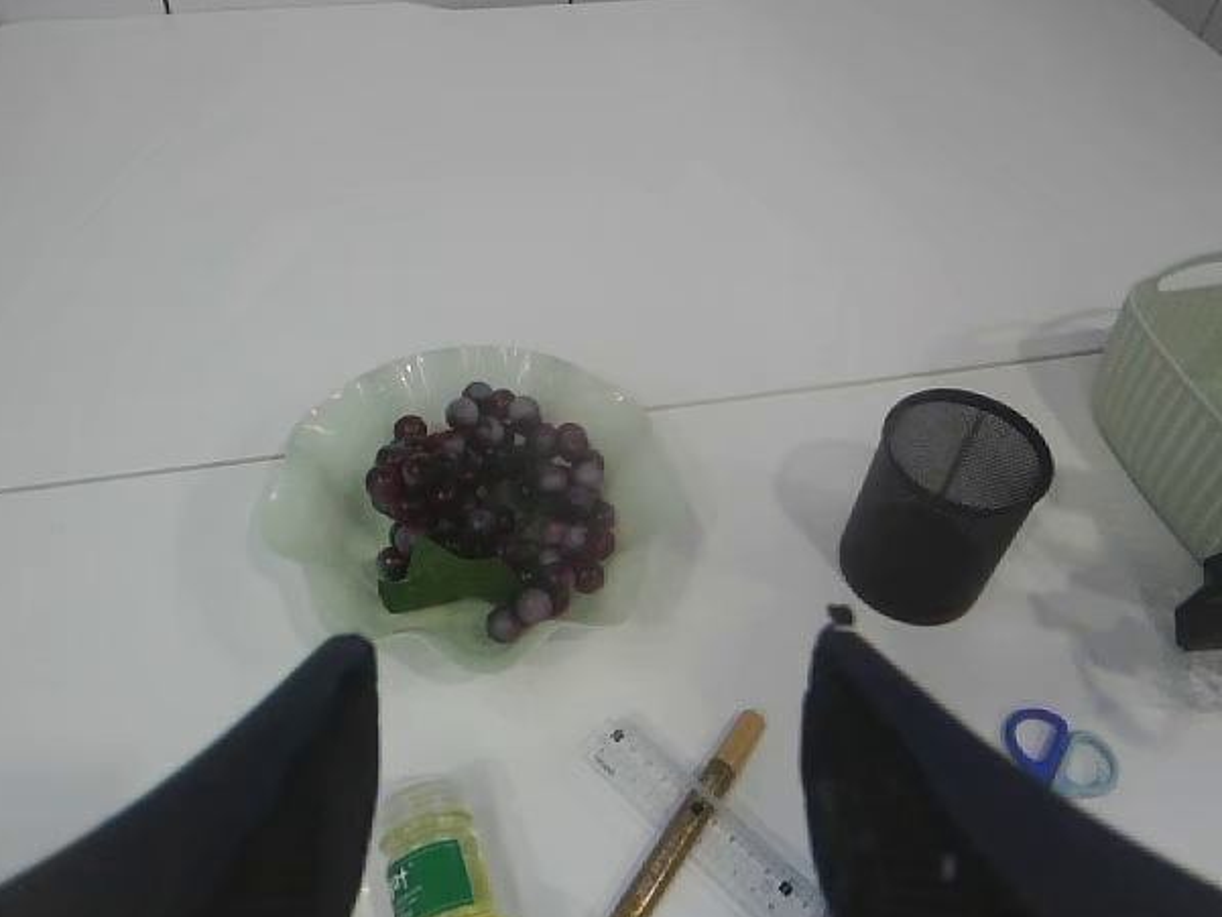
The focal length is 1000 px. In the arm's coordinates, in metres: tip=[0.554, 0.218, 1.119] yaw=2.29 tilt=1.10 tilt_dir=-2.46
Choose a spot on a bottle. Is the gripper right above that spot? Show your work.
Bottle: pixel (442, 895)
Where the gripper would land: below the image
Gap right in the image: about -0.036 m
Gap up in the image: about 0.074 m
Image right, in the arm's axes = (cos(yaw), sin(yaw)) = (cos(2.29), sin(2.29)) = (-0.659, 0.752)
Image up, in the arm's axes = (-sin(yaw), cos(yaw)) = (-0.752, -0.659)
Move = gap right * image right + gap up * image up = -0.036 * (-0.659, 0.752) + 0.074 * (-0.752, -0.659) = (-0.032, -0.076) m
New position = tip + move = (0.554, 0.218) + (-0.032, -0.076) = (0.522, 0.142) m
Distance to move = sqrt((-0.032)^2 + (-0.076)^2) = 0.082 m
Lined up (within 0.02 m)? 0.082 >= 0.02, so no
